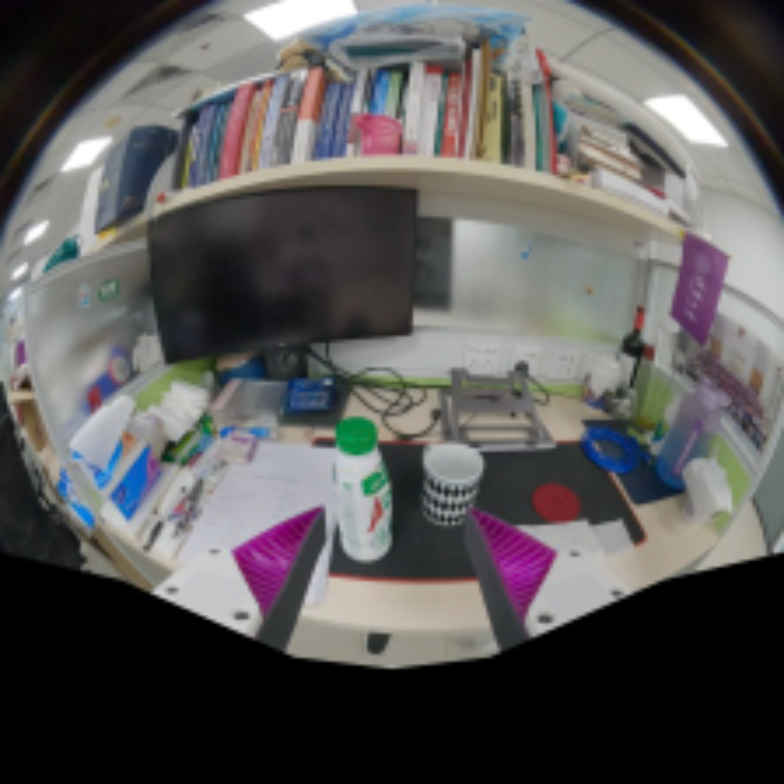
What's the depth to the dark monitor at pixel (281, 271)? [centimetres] Looks like 53.8 centimetres.
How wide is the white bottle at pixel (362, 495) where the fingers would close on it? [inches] Around 2.2 inches across.
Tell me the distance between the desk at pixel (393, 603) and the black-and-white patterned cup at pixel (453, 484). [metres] The distance is about 0.169 metres.
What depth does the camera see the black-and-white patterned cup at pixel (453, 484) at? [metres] Roughly 0.366 metres.
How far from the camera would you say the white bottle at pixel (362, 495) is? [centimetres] Maybe 28.9 centimetres.
